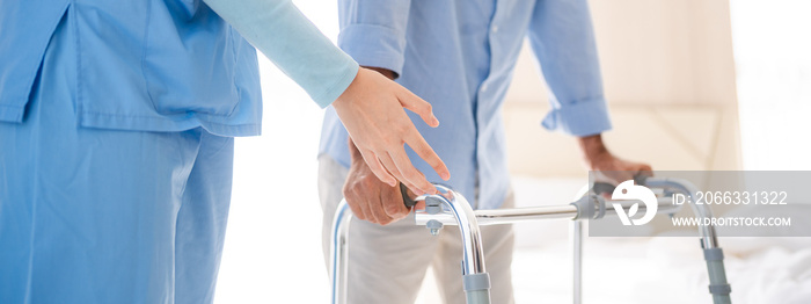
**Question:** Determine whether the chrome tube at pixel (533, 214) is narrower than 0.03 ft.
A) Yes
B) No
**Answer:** B

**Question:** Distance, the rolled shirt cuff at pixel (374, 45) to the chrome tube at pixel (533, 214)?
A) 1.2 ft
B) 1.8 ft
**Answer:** A

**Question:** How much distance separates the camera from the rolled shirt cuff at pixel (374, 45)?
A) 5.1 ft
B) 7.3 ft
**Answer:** A

